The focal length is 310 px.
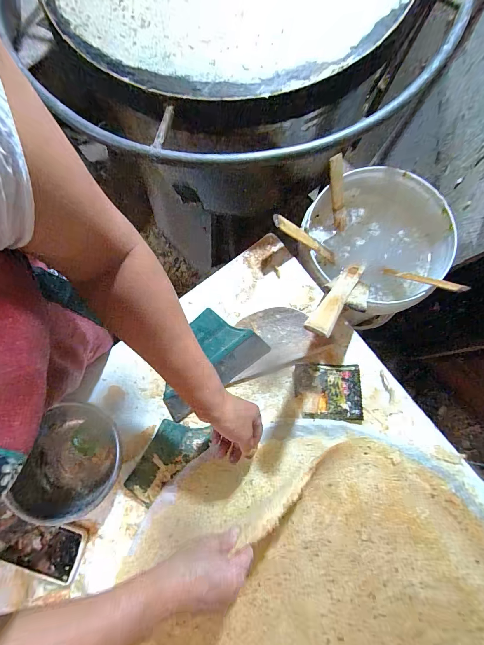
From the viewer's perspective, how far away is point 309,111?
1.614 ft

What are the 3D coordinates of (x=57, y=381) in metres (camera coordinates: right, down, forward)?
(-0.223, 0.071, 0.370)

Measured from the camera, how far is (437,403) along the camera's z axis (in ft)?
3.78

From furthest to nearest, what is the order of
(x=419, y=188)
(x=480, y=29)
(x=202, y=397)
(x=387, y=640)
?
(x=480, y=29), (x=419, y=188), (x=387, y=640), (x=202, y=397)

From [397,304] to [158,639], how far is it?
0.65 meters

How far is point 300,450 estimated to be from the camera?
1.637 feet

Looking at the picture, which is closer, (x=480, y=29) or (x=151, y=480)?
(x=151, y=480)

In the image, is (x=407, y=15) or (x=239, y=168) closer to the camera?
(x=407, y=15)

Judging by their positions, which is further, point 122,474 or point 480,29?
point 480,29

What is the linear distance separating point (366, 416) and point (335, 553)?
0.21 metres

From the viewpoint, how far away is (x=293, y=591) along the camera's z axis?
17.82 inches

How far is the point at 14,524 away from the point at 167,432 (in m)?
0.27

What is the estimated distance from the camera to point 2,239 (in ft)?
0.61

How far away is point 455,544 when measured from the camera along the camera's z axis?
45.3cm

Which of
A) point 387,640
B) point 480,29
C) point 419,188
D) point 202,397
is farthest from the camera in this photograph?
point 480,29

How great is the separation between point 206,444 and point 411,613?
37.8 cm

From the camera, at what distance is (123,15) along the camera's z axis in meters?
0.49

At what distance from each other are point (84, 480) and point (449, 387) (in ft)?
3.88

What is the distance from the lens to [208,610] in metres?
0.45

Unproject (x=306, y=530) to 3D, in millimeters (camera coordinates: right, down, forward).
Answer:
(99, 317, 467)

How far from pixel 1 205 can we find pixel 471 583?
69.3cm

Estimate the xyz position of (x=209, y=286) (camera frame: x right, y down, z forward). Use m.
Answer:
(-0.061, -0.066, 0.568)

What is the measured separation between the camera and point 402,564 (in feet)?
1.49
